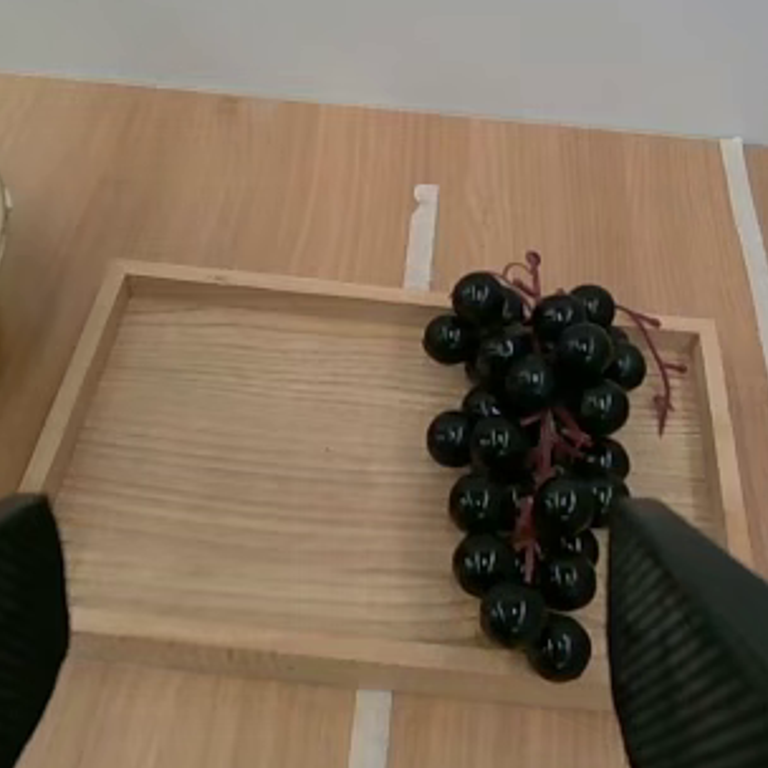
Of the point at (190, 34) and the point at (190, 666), the point at (190, 34) is higher.
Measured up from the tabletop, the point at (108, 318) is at 1 inch.
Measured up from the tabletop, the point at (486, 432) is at 2 inches.
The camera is 13 inches above the tabletop.
